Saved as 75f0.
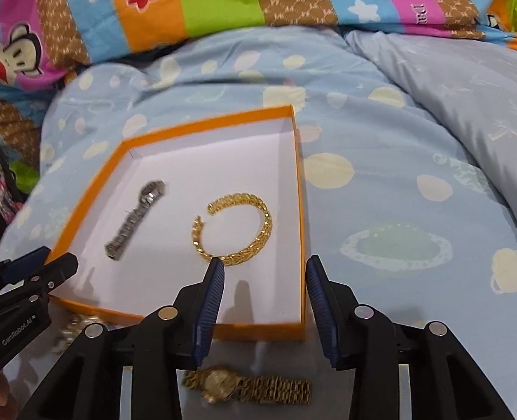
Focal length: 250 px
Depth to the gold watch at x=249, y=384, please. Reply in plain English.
Roughly 0.107m from the viewpoint.

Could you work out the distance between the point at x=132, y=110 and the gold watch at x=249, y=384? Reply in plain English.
Approximately 0.433m.

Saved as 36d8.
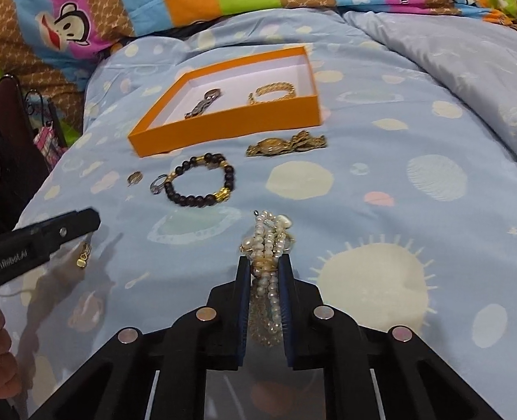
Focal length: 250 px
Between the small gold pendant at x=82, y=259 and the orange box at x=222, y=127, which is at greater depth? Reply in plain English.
I think the orange box.

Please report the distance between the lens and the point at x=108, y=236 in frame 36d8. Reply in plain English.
The depth is 0.198m.

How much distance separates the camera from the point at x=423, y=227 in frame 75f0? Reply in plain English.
Its depth is about 0.146m.

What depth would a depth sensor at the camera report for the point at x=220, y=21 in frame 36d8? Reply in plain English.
Maybe 0.528m.

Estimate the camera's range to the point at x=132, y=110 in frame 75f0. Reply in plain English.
The point at x=132, y=110 in frame 75f0 sits about 0.381m away.

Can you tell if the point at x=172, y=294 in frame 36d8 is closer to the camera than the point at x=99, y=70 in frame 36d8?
yes

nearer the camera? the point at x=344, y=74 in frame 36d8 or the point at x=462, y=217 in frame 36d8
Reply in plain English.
The point at x=462, y=217 in frame 36d8 is nearer.

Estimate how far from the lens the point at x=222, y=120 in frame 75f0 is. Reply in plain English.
I'd say 0.251m.

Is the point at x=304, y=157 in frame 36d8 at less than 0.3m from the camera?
yes

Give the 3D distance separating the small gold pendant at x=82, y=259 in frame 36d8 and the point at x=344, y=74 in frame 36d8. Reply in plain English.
Close to 0.371m.

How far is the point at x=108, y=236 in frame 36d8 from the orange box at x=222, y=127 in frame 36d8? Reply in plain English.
It's about 0.146m.

